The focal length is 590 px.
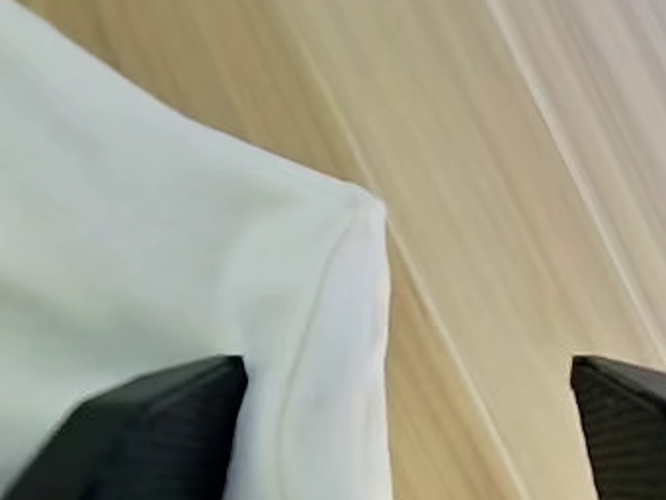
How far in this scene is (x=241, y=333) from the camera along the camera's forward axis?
0.101 meters

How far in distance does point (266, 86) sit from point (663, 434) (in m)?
0.126

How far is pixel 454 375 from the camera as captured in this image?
15.3 centimetres

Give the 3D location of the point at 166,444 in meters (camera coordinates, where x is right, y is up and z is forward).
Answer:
(-0.020, -0.023, 0.070)

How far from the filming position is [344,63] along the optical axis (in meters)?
0.176

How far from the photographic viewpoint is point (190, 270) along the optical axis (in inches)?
4.12

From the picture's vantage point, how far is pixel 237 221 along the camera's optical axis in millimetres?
113

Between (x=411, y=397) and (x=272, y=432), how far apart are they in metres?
0.068

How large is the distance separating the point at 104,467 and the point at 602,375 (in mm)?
66

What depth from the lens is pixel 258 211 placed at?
0.381ft

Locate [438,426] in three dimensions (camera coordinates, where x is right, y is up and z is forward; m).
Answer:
(0.026, -0.044, 0.143)

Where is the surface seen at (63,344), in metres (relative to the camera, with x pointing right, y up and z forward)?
(-0.043, -0.015, 0.094)

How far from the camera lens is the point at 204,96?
0.148 metres

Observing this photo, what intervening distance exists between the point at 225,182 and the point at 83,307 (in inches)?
1.39

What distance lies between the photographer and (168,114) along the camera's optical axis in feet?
0.393

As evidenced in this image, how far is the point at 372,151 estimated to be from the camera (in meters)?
0.171
